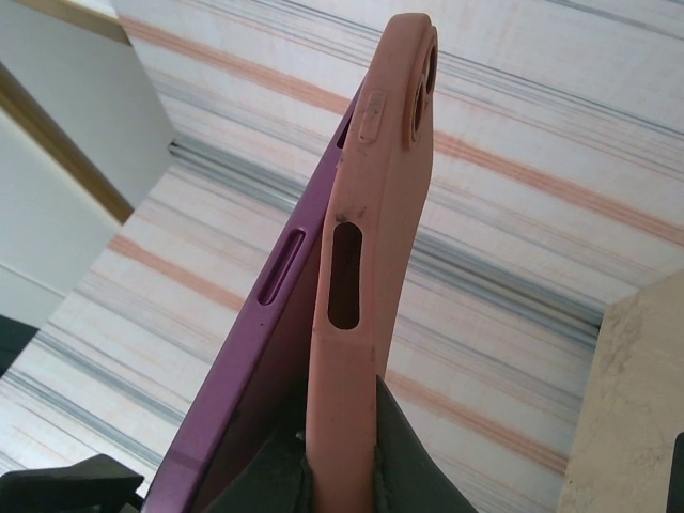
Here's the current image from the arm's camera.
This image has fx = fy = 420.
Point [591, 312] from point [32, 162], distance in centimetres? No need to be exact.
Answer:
209 centimeters
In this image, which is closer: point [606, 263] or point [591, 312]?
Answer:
point [606, 263]
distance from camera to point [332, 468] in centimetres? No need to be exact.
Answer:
6 centimeters
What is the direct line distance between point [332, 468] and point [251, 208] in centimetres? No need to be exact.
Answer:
87 centimeters
